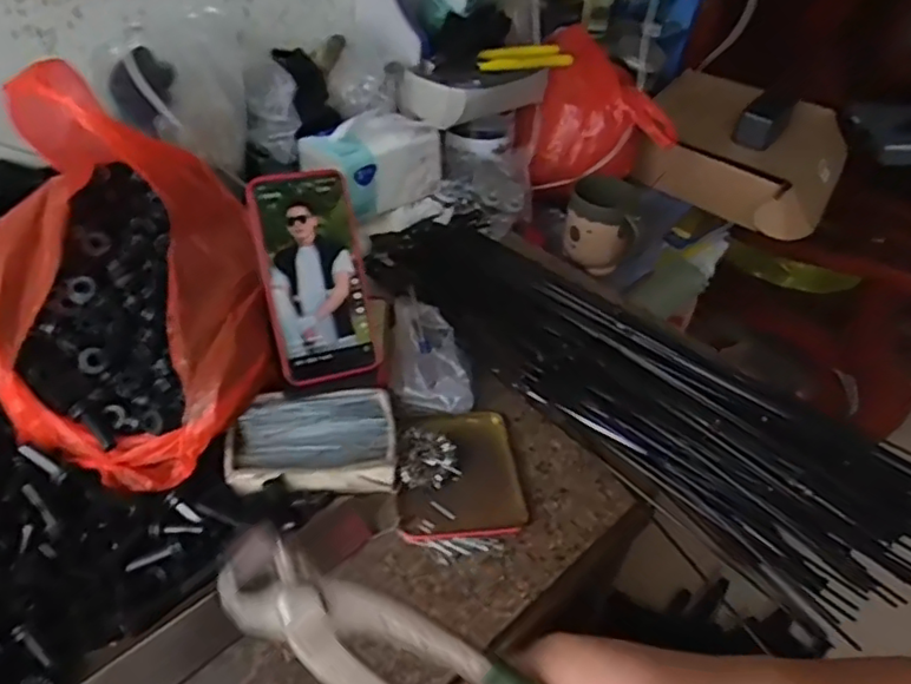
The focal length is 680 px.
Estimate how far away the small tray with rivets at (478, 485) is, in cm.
56.1
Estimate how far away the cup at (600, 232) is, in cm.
89.1
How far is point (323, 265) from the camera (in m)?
0.541
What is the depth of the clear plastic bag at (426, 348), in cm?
62.9
